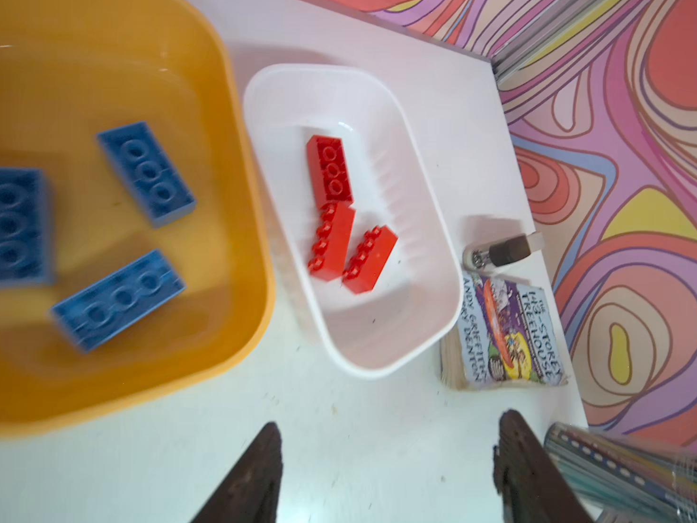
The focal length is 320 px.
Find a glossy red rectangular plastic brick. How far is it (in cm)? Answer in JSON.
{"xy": [327, 163], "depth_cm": 31.2}
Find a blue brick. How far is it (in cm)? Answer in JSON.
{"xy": [154, 182], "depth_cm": 22.4}
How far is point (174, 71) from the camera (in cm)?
26.0
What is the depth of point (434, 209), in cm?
31.8
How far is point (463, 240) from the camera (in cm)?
43.1
